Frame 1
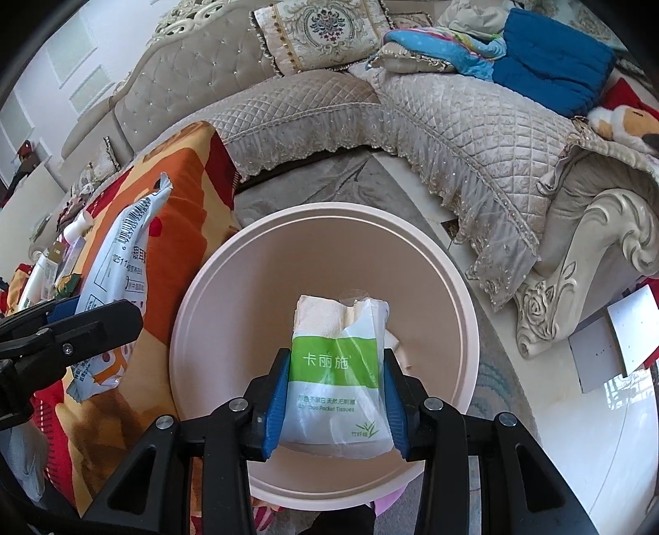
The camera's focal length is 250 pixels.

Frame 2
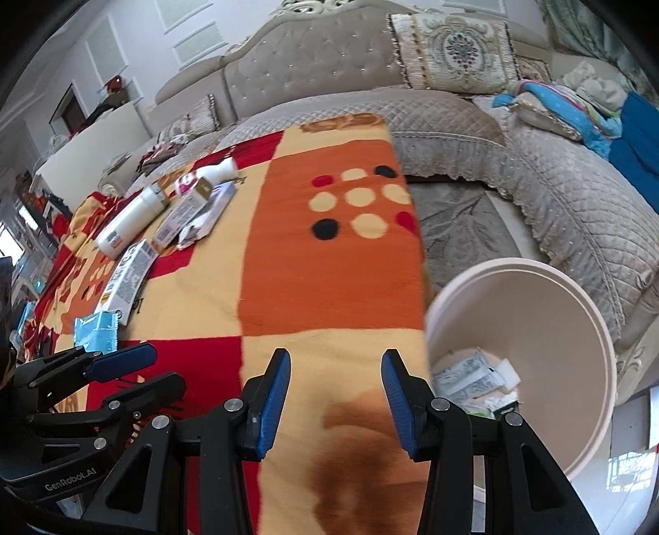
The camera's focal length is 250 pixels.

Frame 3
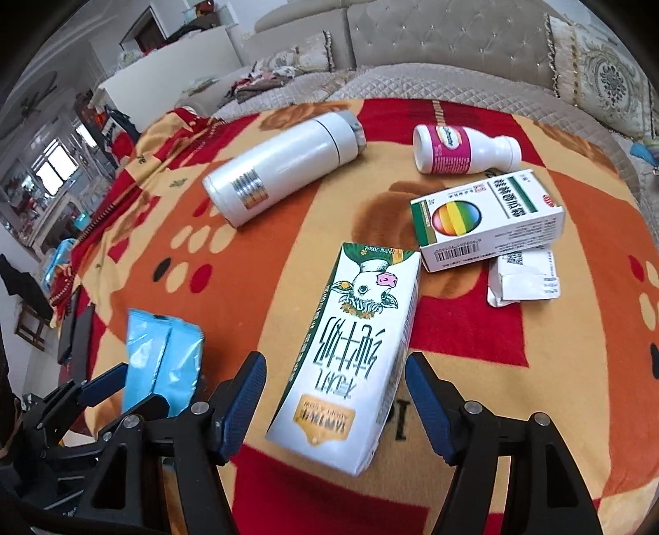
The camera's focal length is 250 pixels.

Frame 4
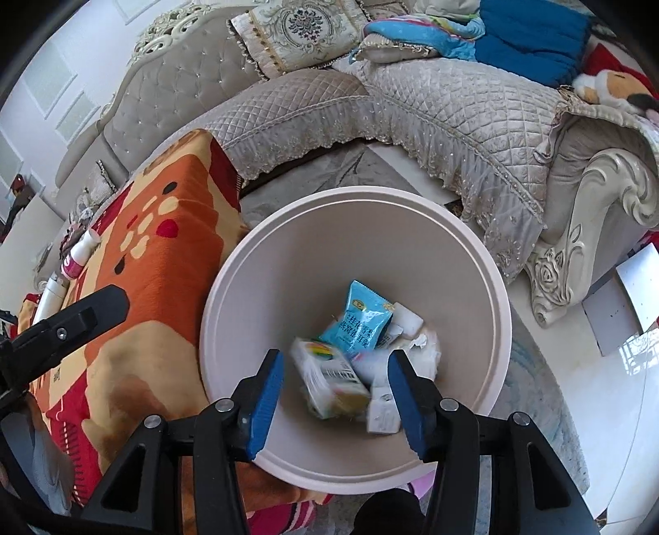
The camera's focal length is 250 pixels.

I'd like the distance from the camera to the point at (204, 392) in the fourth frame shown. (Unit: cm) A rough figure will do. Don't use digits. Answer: Nineteen centimetres
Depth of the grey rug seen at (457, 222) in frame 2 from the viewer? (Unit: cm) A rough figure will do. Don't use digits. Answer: Eighty-seven centimetres
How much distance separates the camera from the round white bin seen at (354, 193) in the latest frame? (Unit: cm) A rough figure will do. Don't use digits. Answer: Twenty-three centimetres
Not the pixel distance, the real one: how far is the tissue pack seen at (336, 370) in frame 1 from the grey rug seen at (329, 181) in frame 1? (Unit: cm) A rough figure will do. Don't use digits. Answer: Ninety-eight centimetres
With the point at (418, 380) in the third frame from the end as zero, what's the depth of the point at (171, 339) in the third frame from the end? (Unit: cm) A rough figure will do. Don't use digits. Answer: Eleven centimetres
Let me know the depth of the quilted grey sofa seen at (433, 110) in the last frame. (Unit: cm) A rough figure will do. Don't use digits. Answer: Forty-nine centimetres
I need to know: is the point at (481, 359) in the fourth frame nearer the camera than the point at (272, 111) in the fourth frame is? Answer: Yes
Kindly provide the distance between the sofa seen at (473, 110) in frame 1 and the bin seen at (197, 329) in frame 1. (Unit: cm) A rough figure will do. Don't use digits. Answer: Sixty-five centimetres
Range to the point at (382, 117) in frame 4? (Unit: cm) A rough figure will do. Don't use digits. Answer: Eighty centimetres
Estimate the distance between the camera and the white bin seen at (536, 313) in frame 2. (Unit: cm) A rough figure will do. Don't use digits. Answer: Twenty-six centimetres
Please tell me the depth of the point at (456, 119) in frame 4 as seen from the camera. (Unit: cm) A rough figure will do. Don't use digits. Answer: Forty-two centimetres
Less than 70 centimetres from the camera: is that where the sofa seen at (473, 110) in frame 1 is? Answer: Yes
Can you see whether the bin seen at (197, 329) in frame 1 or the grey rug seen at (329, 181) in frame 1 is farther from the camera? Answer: The grey rug
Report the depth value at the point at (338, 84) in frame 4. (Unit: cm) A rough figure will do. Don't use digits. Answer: Seventy-six centimetres
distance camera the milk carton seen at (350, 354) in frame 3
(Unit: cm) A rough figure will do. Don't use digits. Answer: Eleven centimetres
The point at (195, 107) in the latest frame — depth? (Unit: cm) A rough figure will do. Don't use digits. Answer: One hundred two centimetres
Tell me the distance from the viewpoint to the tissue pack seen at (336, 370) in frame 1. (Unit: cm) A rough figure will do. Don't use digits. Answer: Ten centimetres
